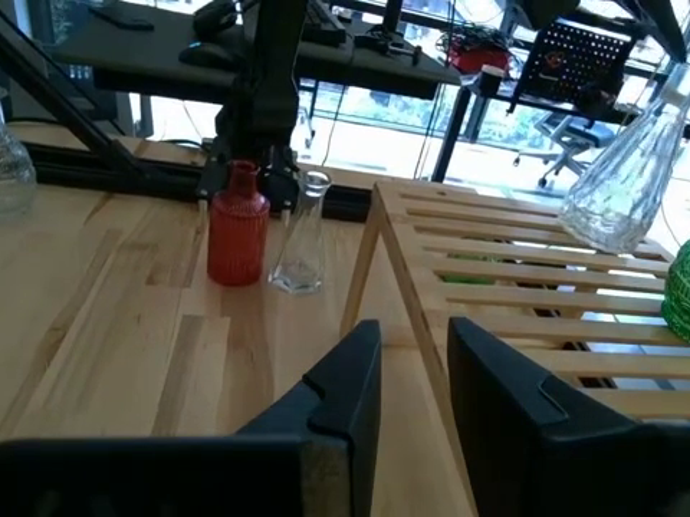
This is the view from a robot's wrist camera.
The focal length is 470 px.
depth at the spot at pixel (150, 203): 608mm
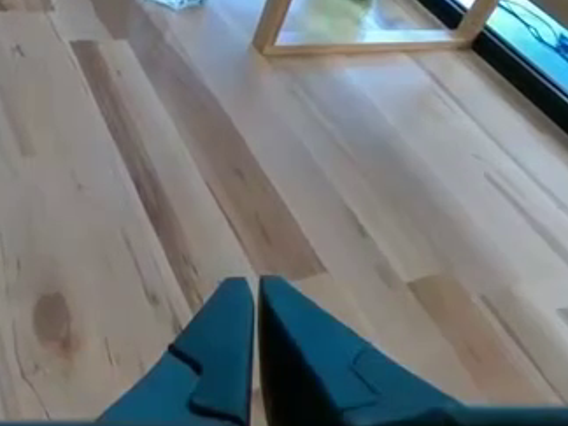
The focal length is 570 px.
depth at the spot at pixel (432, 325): 329mm
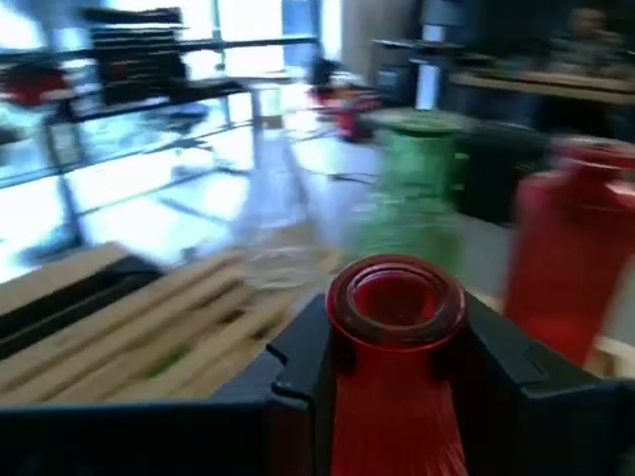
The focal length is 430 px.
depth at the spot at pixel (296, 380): 64mm
